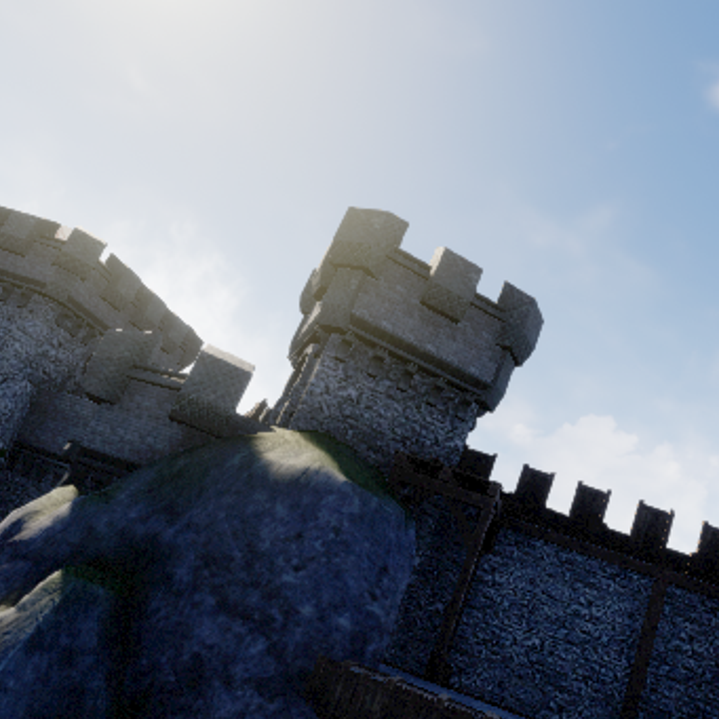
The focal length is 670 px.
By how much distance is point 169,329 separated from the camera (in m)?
38.8

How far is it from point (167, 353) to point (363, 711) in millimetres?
29773

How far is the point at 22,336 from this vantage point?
31.9 metres

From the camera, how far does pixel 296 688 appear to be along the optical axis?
1284 cm

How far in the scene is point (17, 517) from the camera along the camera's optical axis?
16204 mm

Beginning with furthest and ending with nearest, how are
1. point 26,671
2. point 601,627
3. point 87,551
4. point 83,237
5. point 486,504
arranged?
point 83,237
point 601,627
point 486,504
point 87,551
point 26,671

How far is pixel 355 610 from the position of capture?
14041mm

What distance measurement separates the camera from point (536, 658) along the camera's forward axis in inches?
720

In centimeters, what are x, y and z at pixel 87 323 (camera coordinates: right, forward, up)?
(-1223, 3427, 148)

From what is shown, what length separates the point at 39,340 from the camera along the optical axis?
32.4 m

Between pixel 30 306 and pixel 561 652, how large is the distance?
1043 inches

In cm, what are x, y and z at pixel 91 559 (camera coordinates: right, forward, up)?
(-522, 1445, -410)

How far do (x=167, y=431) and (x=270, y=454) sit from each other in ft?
9.95

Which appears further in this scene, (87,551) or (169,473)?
(169,473)

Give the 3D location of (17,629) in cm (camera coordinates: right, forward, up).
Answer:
(-571, 1246, -469)

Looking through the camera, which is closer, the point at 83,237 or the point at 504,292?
the point at 504,292

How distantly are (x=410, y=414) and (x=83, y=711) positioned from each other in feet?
35.8

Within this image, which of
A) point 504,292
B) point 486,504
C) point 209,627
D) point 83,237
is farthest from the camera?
point 83,237

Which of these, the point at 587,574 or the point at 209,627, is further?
the point at 587,574

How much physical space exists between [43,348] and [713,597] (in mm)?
29013

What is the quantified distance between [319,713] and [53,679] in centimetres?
454

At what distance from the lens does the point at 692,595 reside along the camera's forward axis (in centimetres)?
1795

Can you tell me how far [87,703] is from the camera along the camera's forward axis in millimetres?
11913
